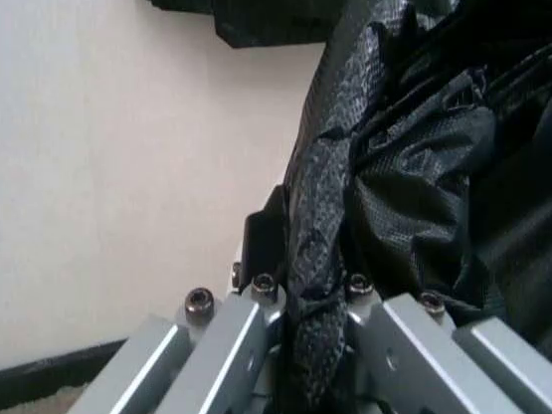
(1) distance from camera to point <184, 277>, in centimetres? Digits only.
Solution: 47.2
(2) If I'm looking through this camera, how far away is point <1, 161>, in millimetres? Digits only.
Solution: 318
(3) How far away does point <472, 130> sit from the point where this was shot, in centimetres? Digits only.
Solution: 12.7
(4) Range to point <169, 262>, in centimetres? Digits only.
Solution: 45.1
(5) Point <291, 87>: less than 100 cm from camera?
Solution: yes
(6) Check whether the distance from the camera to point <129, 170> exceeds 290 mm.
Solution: yes
